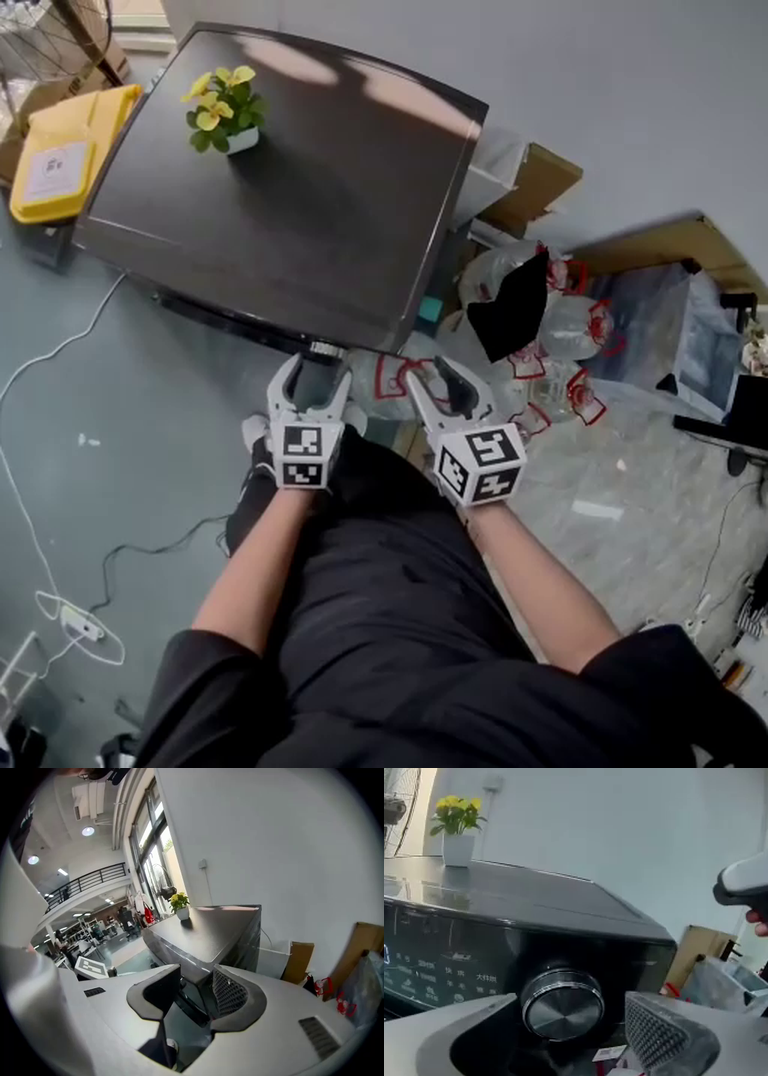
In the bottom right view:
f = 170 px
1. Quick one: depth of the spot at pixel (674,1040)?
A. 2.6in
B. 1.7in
A
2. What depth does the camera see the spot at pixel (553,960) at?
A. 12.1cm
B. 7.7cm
A
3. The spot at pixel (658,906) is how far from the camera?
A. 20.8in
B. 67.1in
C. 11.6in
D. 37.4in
D
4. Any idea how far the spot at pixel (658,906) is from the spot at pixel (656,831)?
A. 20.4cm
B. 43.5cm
B
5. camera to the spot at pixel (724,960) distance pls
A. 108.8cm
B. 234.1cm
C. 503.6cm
A
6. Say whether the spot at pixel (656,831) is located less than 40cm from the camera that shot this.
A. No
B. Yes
A
